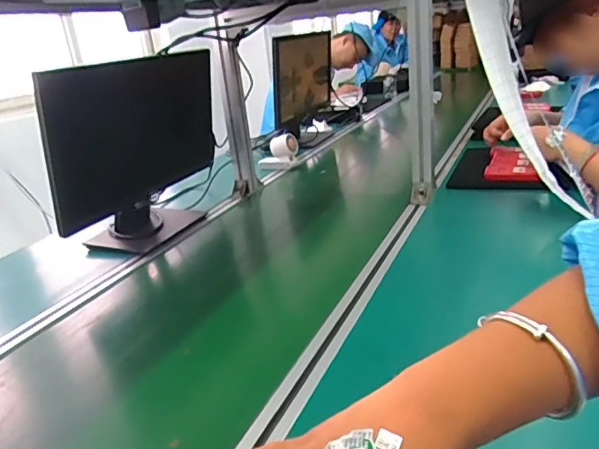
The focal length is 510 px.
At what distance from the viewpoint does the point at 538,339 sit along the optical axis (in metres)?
0.280

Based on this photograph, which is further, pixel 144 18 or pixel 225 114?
pixel 225 114

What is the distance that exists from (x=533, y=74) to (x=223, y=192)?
6.283ft

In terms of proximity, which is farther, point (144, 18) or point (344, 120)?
point (344, 120)

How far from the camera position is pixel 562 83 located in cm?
229.1

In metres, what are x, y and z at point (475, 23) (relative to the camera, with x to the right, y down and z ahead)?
(0.309, -0.352, 0.896)

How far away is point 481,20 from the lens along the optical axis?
0.884 metres

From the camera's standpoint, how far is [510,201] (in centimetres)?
108.0

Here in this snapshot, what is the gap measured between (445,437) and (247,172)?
1077mm

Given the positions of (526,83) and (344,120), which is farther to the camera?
(526,83)

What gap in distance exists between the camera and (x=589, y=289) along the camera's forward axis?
27.6 centimetres

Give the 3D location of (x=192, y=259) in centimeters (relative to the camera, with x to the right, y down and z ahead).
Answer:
(-25.7, 8.5, 123.5)

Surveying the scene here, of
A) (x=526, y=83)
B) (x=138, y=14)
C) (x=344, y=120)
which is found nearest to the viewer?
(x=138, y=14)

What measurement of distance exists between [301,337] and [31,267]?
133.7 centimetres

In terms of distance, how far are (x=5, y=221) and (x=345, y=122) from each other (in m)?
1.568

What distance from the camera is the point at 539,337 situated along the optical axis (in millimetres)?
280

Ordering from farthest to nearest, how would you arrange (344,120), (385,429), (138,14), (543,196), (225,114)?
(344,120) → (225,114) → (543,196) → (138,14) → (385,429)

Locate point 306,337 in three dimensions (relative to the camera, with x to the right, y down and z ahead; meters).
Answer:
(0.020, 0.317, 1.438)

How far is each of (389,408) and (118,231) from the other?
0.892 metres

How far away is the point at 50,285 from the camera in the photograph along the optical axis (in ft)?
7.146

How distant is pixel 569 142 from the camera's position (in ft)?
3.274

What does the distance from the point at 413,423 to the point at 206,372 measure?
3.414 feet

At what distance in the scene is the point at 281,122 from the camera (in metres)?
1.637
